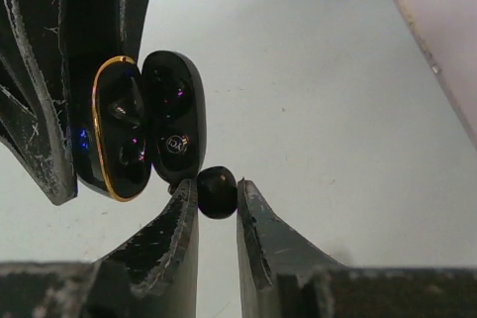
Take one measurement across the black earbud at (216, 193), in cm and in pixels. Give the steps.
Actual size ≈ 1.8 cm
Endpoints: (216, 166), (216, 219)
Apparent size = 219 - 166 = 53 px
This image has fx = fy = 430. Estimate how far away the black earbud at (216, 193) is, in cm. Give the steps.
Depth = focal length × actual size / apparent size = 430 × 1.8 / 53 = 14.6 cm
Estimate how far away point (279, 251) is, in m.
0.083
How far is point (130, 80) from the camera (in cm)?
14.2
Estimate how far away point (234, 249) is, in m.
0.453
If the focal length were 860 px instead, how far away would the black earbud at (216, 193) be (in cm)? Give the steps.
Depth = focal length × actual size / apparent size = 860 × 1.8 / 53 = 29.2 cm
